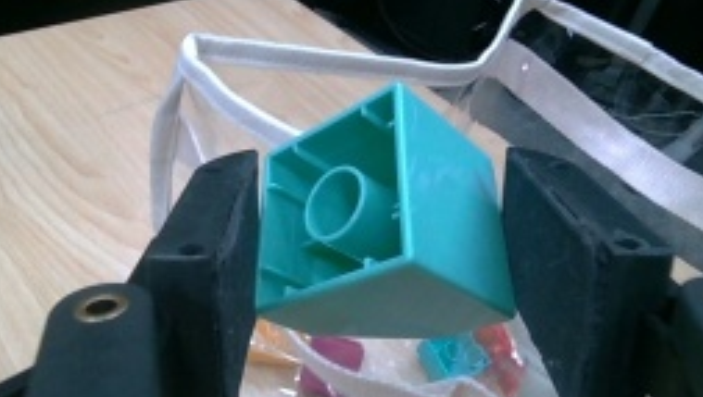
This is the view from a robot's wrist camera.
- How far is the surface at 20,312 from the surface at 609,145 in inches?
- ~14.1 in
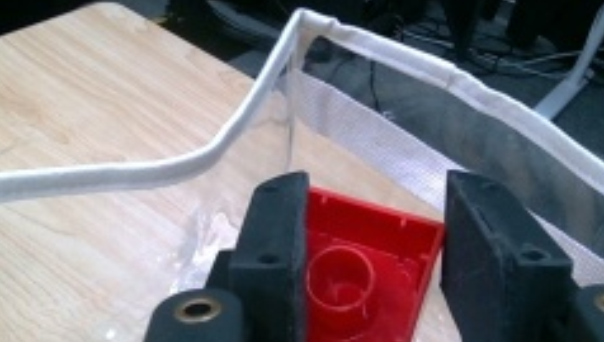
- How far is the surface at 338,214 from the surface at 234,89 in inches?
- ~18.3 in
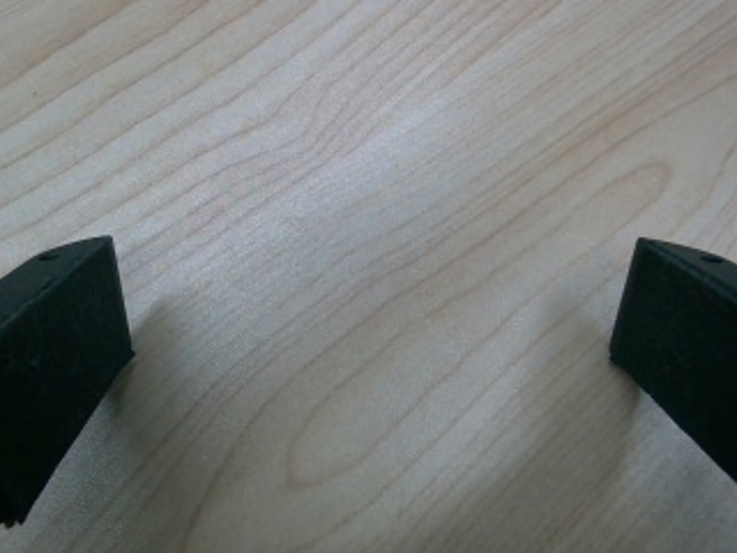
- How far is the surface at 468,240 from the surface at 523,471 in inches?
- ~1.8 in
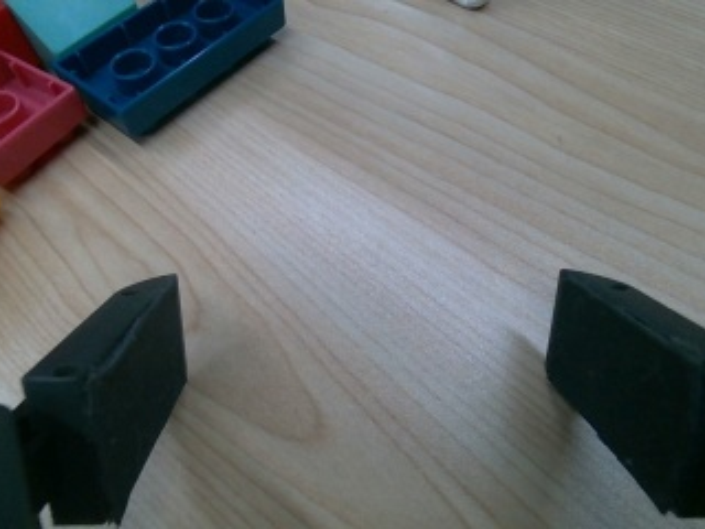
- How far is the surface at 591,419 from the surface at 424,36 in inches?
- ~5.1 in
